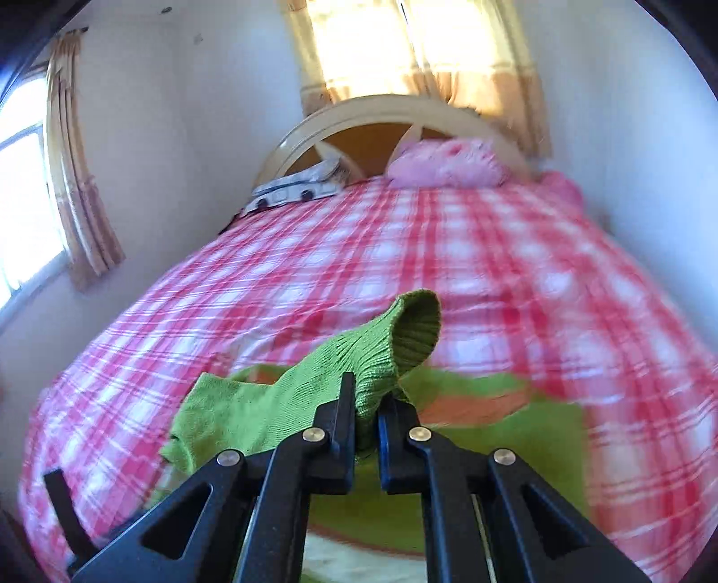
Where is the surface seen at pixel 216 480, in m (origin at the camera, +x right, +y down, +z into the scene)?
(-0.039, 0.046, 0.055)

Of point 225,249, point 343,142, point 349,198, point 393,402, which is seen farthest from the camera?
point 343,142

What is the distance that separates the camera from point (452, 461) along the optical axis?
6.2 centimetres

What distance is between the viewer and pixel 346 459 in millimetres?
70

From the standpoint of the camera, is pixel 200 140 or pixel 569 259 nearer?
pixel 569 259

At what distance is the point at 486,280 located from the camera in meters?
0.423

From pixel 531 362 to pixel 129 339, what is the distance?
82.9 cm

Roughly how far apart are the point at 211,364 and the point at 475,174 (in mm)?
1149

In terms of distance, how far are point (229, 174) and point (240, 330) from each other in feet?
5.716

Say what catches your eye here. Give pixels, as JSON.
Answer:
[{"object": "green sleeve", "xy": [359, 359]}]

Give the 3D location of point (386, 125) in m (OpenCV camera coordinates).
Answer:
(0.140, -1.030, 1.306)

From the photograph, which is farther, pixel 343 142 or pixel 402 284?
pixel 343 142

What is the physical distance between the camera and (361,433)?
0.298 feet

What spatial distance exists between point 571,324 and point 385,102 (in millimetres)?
1482

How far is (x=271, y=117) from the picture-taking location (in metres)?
1.412

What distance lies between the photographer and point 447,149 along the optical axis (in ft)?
3.582

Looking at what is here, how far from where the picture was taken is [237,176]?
166.5 centimetres

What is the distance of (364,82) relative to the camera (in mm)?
1200
